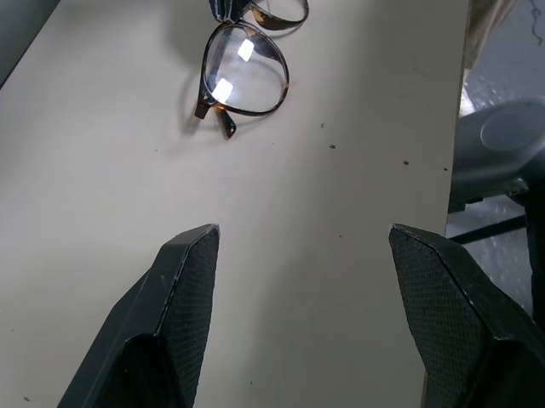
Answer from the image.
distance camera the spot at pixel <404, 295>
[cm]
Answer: around 9.3 cm
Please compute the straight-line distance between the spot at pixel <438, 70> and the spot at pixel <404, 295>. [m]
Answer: around 0.155 m
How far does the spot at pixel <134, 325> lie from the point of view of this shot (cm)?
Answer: around 6.1 cm
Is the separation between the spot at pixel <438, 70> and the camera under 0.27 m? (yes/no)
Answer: yes
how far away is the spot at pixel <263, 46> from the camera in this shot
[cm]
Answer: around 19.3 cm
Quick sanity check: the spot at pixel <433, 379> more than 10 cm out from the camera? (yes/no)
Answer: no
